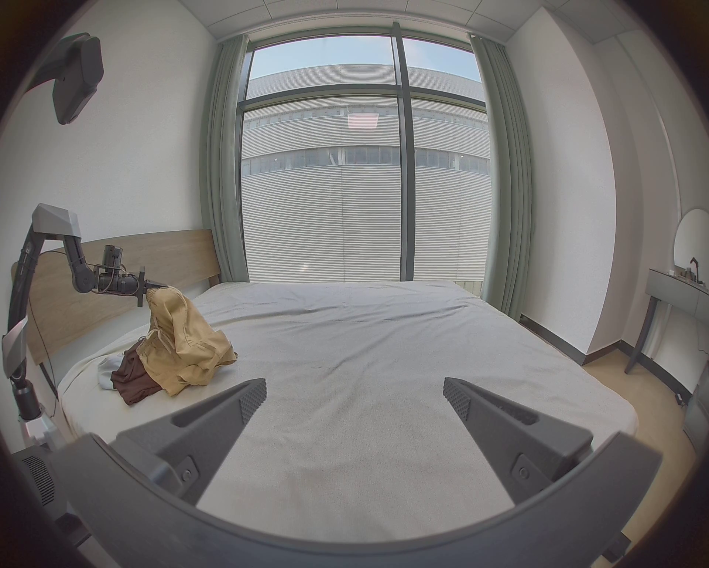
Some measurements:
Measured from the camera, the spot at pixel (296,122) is 130 centimetres away.
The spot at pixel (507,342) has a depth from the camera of 58 centimetres.
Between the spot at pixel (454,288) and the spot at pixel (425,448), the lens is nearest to the spot at pixel (425,448).
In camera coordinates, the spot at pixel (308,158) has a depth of 138 centimetres.
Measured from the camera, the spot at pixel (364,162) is 139 centimetres away.
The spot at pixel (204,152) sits 117 centimetres from the camera.
